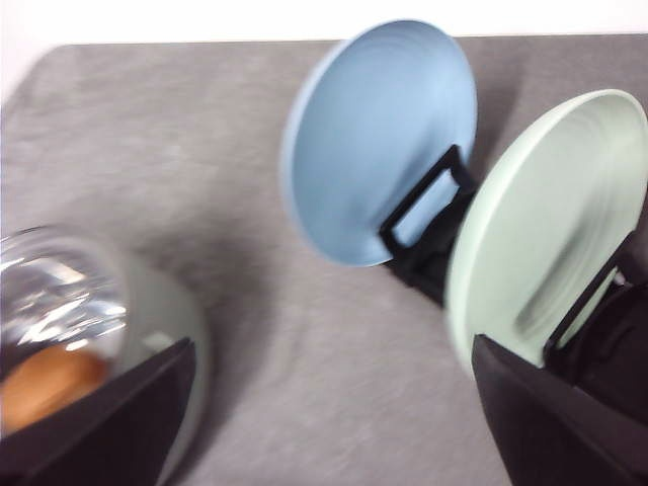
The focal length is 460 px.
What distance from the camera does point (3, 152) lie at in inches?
29.26

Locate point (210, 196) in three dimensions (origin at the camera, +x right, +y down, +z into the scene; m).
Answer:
(-0.150, -0.055, 0.563)

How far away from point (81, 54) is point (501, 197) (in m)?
0.85

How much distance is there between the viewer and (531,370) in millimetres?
100

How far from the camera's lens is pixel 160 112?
0.67 metres

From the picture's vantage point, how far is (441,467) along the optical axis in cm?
35.8

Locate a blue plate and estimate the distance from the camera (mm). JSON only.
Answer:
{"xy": [381, 142], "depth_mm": 395}

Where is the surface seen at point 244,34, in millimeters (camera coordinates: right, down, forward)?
(-131, -310, 688)

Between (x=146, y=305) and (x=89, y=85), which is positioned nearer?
(x=146, y=305)

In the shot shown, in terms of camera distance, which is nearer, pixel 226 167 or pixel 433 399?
pixel 433 399

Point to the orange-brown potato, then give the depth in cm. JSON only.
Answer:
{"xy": [45, 385], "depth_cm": 38.1}

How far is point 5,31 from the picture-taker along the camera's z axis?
0.81m

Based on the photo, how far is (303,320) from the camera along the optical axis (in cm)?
45.0

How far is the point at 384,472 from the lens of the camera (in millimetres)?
368

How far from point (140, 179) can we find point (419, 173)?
0.39m

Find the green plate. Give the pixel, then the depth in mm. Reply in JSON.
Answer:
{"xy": [547, 233], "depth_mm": 325}

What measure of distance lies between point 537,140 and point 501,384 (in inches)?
6.72

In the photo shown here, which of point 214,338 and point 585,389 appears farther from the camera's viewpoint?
point 214,338

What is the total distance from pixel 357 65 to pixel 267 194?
0.762 ft

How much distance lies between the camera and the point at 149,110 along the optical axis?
680 millimetres
